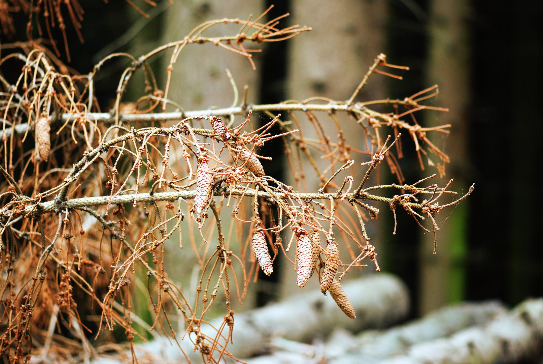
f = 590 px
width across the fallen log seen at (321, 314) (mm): 190
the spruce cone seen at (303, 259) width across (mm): 24
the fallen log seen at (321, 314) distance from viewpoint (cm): 255.6
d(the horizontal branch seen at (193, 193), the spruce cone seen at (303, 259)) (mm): 234
